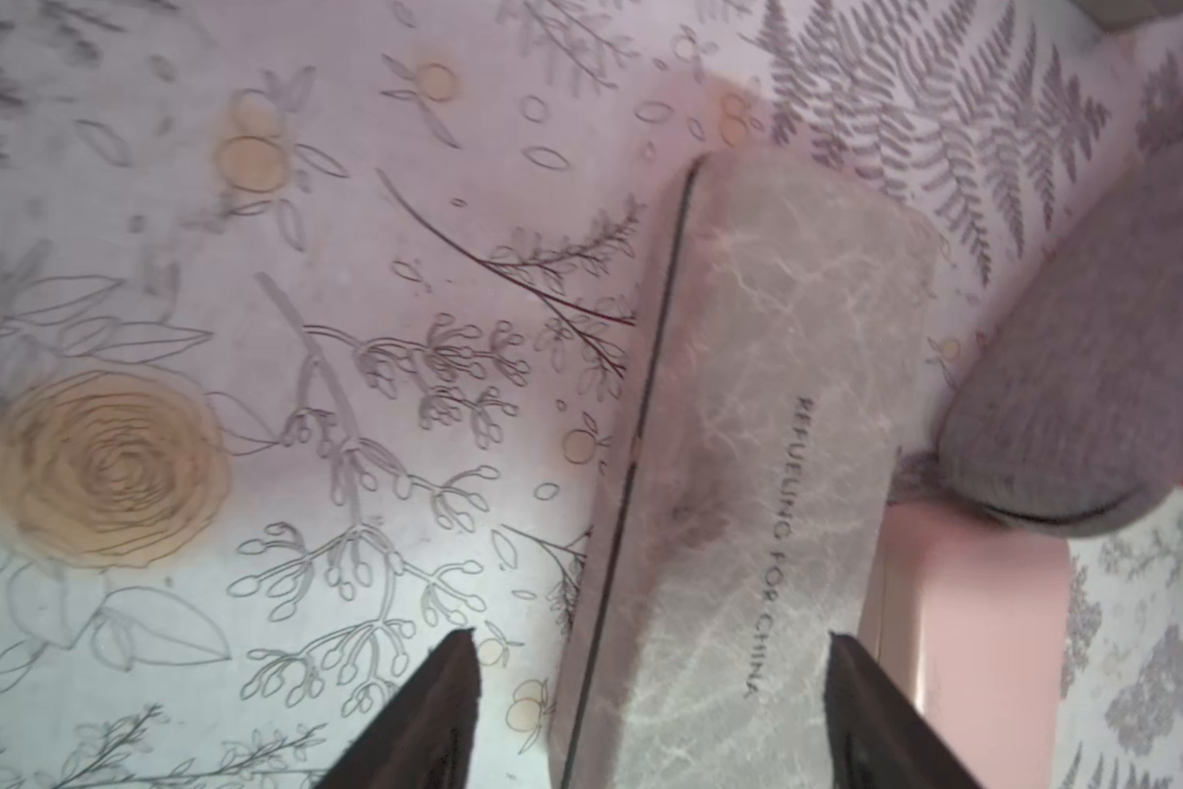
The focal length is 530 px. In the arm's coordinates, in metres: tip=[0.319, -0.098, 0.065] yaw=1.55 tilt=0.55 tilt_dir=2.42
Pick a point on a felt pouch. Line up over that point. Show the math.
Felt pouch: at (1142, 317)
Going straight down, the gripper lands at: (627, 591)
Offset right in the image ≈ 0.154 m
Offset up in the image ≈ 0.055 m
Image right, in the arm's axes = (cos(yaw), sin(yaw)) = (cos(1.55), sin(1.55)) = (0.021, 1.000)
Image up, in the arm's axes = (-sin(yaw), cos(yaw)) = (-1.000, 0.021)
Move = offset right · image right + offset up · image up = 0.154 · (0.021, 1.000) + 0.055 · (-1.000, 0.021) = (-0.052, 0.155) m
Target = tip + move = (0.319, -0.098) + (-0.052, 0.155) = (0.267, 0.057) m
Distance to move = √((-0.052)² + 0.155²) = 0.163 m
Lined up before moving (within 0.02 m)? 0.163 ≥ 0.02, so no
